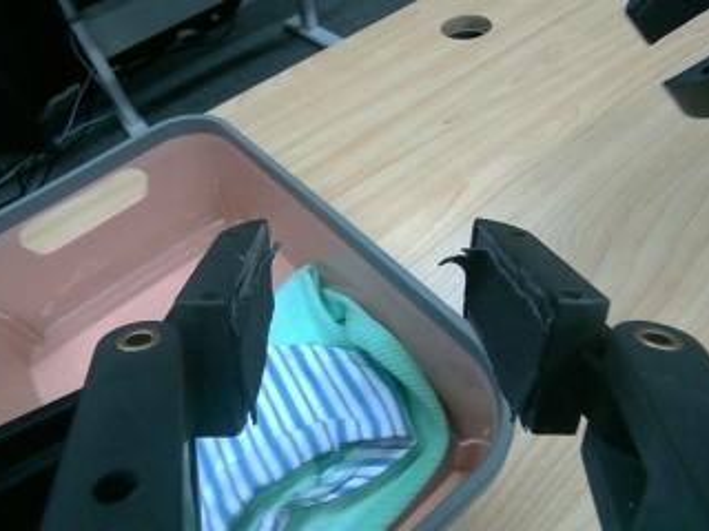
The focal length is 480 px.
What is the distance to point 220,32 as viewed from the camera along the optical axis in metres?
2.014

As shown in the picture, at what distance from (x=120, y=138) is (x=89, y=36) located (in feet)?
1.095

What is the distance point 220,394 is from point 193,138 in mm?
260

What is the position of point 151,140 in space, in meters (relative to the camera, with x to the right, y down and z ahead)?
(-0.127, -0.078, 0.295)

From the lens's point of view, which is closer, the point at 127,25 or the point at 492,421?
the point at 492,421

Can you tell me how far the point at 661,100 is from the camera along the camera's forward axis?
379 mm

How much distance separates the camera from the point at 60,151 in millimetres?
1631

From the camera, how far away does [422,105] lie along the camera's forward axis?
0.418 metres

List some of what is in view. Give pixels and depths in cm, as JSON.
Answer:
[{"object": "cloth", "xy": [333, 399], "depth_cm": 23.3}]

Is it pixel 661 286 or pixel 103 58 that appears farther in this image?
pixel 103 58

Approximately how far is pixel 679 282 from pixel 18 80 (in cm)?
199.6

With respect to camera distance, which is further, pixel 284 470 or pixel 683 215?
pixel 683 215

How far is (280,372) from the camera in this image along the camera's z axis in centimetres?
24.7

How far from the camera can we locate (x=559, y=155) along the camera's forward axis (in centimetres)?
35.7

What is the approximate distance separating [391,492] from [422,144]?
262 mm

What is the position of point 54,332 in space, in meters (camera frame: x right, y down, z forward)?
(-0.201, 0.045, 0.312)

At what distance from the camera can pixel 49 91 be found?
178.5 cm

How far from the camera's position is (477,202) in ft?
1.114
